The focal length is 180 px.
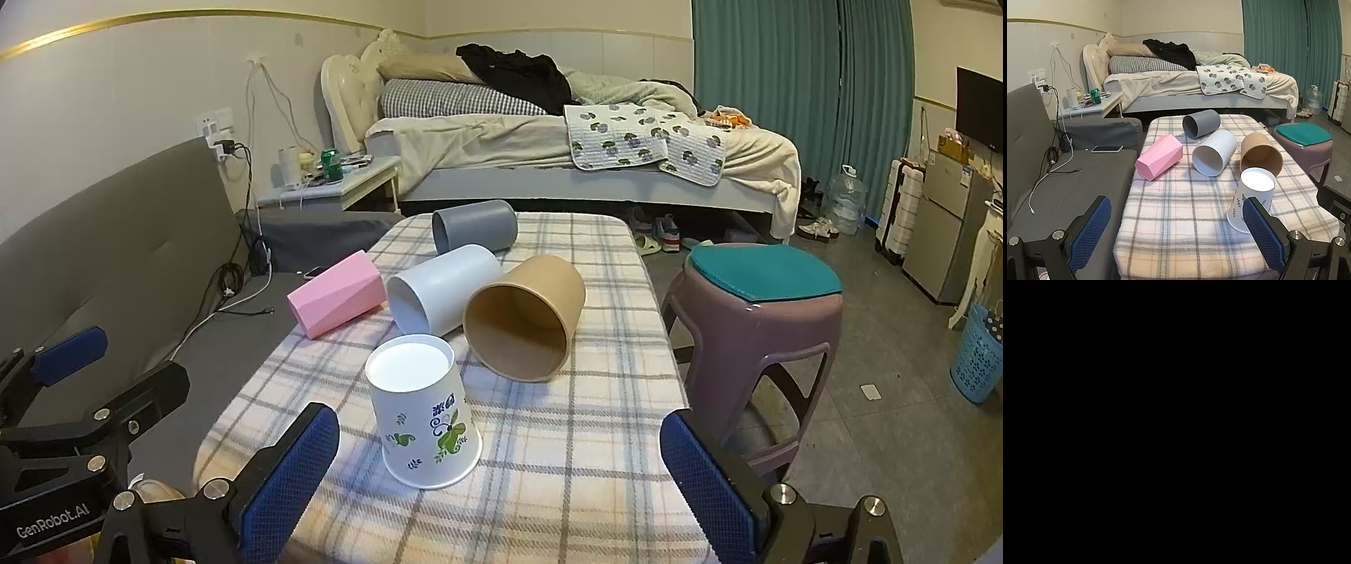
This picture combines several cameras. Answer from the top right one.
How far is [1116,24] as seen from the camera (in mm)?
2188

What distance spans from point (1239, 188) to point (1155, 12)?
3126 mm

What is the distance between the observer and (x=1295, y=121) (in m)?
1.918

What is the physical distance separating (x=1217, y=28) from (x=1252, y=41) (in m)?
0.685

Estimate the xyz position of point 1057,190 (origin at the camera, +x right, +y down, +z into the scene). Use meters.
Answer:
(-0.502, 0.202, 0.584)

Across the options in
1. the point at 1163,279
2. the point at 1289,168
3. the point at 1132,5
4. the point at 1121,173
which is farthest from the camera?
the point at 1132,5

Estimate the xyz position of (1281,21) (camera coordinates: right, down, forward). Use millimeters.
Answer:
(1977, -2317, 2413)

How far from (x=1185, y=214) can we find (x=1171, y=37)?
297.7cm

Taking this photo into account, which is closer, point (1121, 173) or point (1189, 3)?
point (1121, 173)

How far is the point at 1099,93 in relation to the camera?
1.061m

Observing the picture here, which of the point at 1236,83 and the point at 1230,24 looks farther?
the point at 1230,24

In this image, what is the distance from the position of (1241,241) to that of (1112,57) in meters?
1.972

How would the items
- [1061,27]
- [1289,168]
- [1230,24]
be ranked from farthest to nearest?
[1230,24]
[1061,27]
[1289,168]

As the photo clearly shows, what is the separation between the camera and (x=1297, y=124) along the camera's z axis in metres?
0.706

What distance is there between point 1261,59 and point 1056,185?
11.339ft

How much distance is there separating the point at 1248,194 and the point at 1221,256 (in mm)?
93

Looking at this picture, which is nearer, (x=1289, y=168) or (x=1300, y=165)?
(x=1289, y=168)

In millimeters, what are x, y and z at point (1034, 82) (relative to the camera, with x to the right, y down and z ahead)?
(-847, -355, 742)

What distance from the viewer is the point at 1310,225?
0.693 ft

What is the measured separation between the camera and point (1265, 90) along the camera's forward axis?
59.55 inches

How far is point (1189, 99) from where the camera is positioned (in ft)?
5.106

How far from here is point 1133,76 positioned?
153.5cm

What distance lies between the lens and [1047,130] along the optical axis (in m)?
0.752
